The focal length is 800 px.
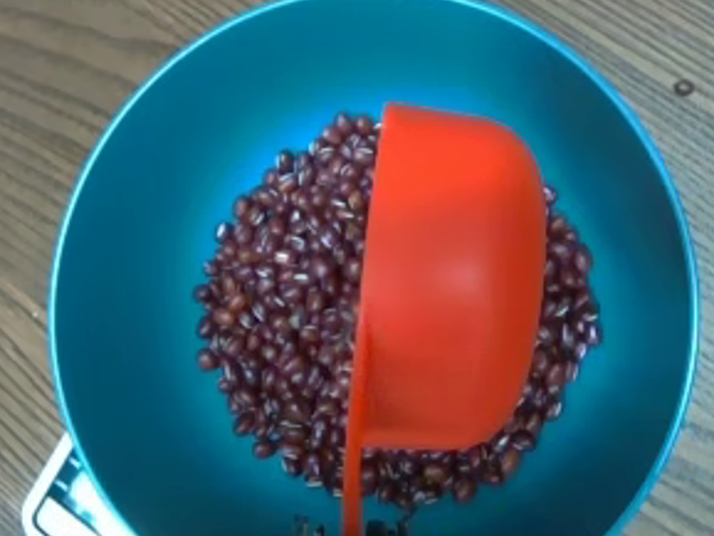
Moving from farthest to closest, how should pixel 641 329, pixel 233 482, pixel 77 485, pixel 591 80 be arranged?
1. pixel 77 485
2. pixel 233 482
3. pixel 641 329
4. pixel 591 80

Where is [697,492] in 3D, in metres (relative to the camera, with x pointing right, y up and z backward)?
(0.120, -0.079, -0.276)

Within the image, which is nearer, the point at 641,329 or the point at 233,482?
the point at 641,329

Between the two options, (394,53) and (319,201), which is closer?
(394,53)

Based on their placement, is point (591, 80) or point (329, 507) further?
point (329, 507)

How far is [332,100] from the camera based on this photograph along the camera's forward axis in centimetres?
25.5

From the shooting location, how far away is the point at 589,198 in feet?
0.780

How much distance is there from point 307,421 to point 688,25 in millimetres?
200

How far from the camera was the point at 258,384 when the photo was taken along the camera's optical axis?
0.839 feet

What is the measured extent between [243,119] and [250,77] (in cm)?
1.7

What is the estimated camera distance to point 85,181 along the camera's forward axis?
218 mm

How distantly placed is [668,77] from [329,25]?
0.466ft

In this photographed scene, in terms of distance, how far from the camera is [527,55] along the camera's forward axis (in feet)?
0.686

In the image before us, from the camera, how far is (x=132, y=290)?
0.242 meters

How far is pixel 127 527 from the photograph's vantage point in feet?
0.675

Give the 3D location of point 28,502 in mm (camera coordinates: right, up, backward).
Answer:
(-125, -89, -305)

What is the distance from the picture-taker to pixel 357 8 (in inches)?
8.45

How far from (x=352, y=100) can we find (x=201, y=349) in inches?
3.68

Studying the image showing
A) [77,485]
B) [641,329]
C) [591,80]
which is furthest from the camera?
[77,485]

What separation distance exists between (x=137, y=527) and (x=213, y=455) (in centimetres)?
4.5

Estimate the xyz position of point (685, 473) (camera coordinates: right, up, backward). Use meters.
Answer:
(0.116, -0.073, -0.278)

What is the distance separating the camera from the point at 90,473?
209 millimetres

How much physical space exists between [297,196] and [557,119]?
0.085 metres
